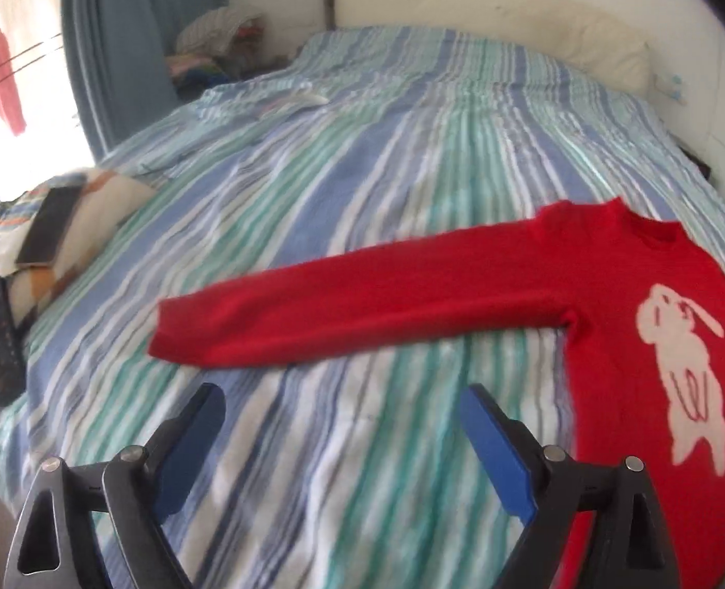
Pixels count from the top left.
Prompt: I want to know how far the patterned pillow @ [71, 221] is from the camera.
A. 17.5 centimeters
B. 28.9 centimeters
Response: B

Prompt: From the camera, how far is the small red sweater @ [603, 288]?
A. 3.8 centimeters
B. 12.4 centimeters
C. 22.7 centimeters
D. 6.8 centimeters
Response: C

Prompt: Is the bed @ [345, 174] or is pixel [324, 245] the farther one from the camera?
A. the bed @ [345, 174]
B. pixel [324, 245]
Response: A

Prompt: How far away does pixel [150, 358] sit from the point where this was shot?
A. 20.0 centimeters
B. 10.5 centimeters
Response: A

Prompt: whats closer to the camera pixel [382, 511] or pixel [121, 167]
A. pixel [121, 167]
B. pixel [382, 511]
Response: B

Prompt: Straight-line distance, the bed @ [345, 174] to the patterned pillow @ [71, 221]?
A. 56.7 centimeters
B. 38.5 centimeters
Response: B

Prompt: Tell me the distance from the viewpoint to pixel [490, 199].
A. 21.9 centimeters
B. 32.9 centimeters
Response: B

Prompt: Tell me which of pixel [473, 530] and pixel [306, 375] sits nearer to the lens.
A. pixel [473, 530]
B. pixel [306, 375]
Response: A

